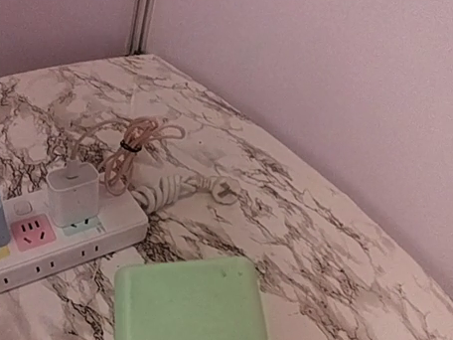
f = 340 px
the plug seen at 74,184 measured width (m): 0.04
